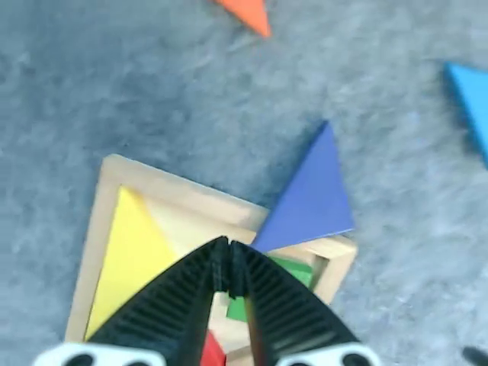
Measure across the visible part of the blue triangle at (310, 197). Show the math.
Actual size ≈ 3.4 cm
Edge pixels: (288, 184), (352, 222)
Size in pixels = sqrt((352 - 288)^2 + (222 - 184)^2) = 74 px
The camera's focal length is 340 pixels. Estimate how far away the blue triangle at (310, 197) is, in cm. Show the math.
Distance from the camera = focal length * actual size / size in pixels = 340 * 3.4 / 74 = 15.6 cm
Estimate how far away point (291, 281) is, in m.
0.101
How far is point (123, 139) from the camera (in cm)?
15.8
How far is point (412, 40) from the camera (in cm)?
13.6
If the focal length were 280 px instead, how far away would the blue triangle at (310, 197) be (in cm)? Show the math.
Distance from the camera = focal length * actual size / size in pixels = 280 * 3.4 / 74 = 12.9 cm
